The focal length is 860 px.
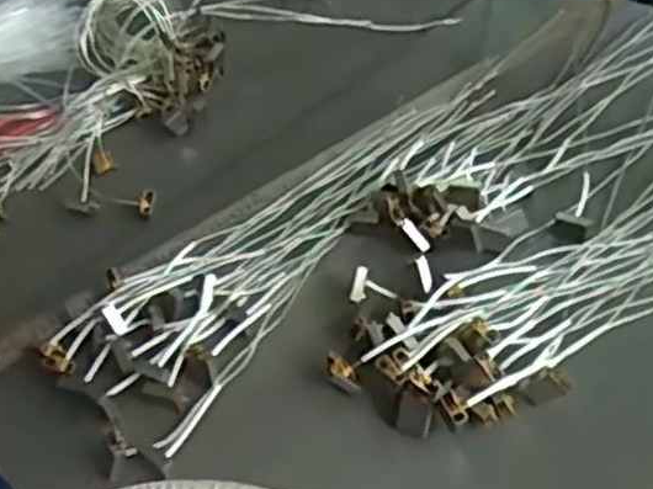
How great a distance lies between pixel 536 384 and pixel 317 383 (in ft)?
0.620

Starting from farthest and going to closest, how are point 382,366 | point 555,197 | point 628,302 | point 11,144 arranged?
point 11,144, point 555,197, point 628,302, point 382,366

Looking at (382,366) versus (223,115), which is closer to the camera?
(382,366)

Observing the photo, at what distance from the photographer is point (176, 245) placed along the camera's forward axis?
0.888 metres

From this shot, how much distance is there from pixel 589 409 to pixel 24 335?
0.515 meters

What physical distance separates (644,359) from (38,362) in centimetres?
53.1

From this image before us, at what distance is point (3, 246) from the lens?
3.317 feet

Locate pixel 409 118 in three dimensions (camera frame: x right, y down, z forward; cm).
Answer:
(10.1, -15.3, 104.6)

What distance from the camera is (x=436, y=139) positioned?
39.48 inches

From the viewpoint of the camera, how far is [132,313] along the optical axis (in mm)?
806

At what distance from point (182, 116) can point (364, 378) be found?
1.525ft

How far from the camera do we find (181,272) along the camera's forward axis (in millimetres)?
840

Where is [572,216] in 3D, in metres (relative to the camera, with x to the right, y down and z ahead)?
(0.253, -0.029, 0.892)

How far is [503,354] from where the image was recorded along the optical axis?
2.440ft

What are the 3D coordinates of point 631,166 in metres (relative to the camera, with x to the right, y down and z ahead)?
(0.337, -0.086, 0.959)

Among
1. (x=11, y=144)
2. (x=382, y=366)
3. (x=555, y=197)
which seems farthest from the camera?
(x=11, y=144)

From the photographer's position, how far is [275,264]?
868mm

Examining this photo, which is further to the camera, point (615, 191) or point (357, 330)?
point (615, 191)

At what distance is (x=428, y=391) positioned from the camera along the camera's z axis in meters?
0.719

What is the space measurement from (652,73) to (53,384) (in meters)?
0.803

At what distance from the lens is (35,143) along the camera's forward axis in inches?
40.67

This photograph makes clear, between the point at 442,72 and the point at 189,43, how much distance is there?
35.5 cm

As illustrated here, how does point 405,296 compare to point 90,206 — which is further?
point 90,206
